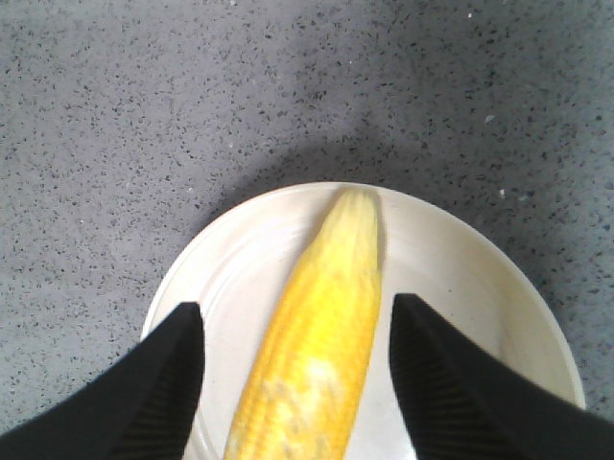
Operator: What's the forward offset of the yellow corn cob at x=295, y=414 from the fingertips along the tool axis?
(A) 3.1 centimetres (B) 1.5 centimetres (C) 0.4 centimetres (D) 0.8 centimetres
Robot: A
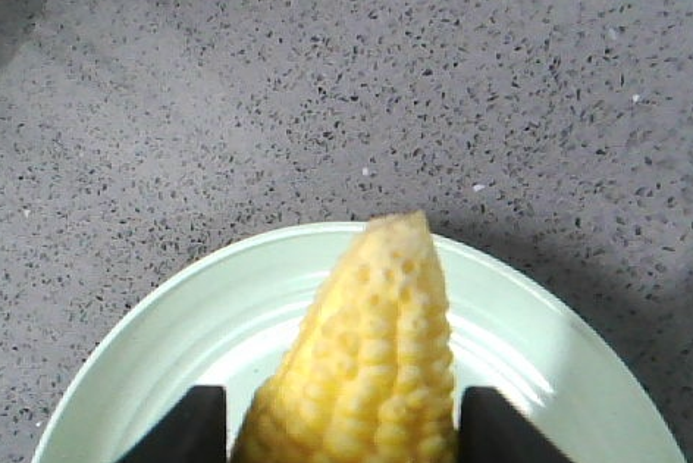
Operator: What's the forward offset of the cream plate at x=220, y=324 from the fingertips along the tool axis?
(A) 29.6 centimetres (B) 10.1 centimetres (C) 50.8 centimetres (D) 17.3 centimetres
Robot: B
